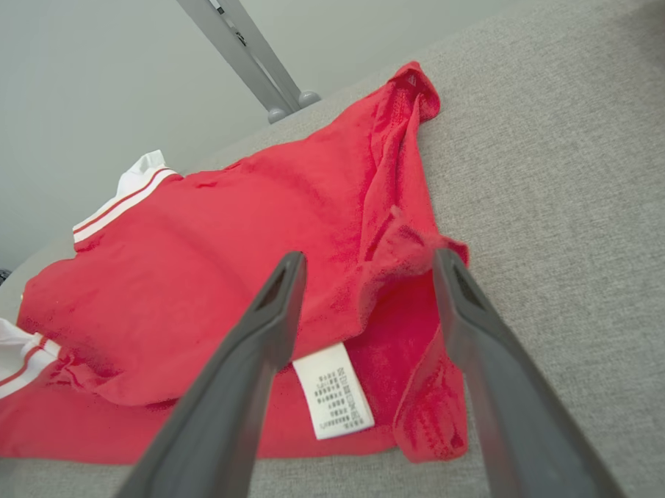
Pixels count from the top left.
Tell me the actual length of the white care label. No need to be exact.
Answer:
3 centimetres
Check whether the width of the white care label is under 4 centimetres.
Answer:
yep
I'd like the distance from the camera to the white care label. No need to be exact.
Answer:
14 centimetres
